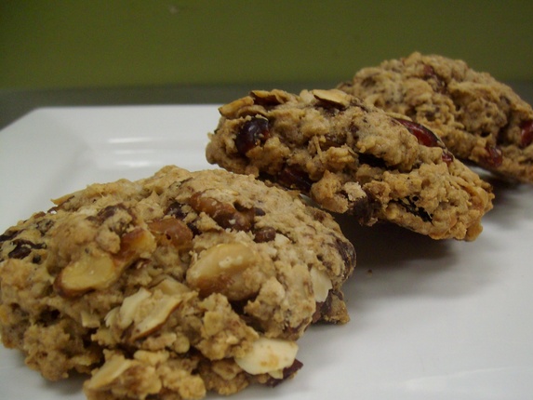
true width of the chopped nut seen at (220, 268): 1.2 cm
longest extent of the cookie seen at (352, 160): 7.1 cm
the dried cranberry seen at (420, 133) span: 1.4 cm
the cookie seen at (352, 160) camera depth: 21.2 cm
